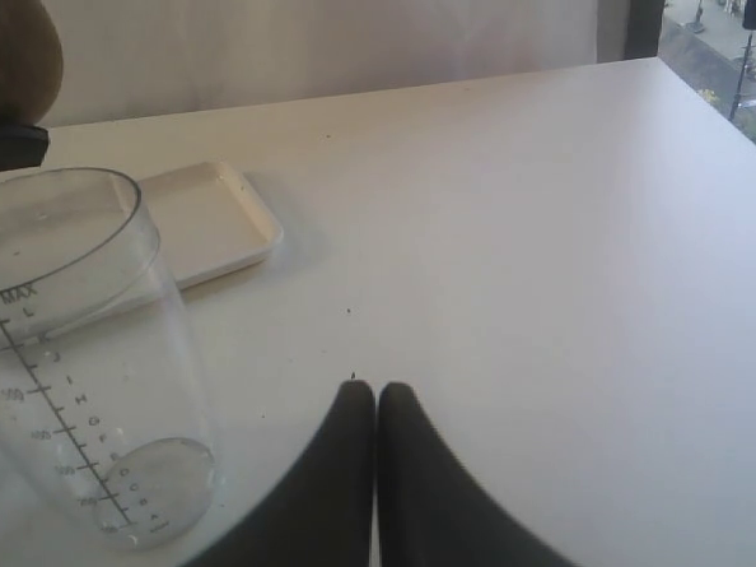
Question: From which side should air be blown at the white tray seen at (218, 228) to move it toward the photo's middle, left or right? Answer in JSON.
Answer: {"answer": "left"}

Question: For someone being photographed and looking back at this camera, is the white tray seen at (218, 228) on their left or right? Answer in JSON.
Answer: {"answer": "right"}

